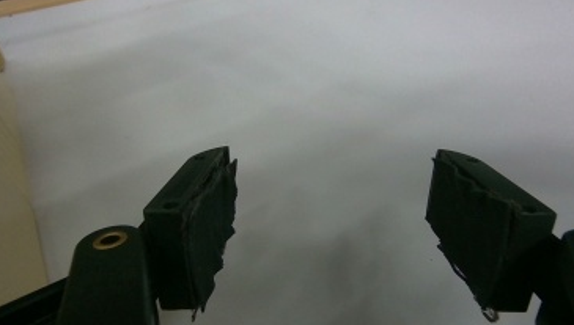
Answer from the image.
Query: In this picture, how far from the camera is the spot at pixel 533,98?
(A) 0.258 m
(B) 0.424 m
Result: (A) 0.258 m
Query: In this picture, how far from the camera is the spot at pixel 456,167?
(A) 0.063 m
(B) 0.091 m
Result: (B) 0.091 m
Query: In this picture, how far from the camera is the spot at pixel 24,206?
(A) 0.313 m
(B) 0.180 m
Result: (B) 0.180 m
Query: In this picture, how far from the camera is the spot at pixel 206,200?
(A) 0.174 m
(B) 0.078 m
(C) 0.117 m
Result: (B) 0.078 m
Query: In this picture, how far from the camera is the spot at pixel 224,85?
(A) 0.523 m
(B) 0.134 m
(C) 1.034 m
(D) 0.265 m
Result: (D) 0.265 m
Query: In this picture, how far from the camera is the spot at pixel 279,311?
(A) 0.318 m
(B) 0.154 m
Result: (B) 0.154 m
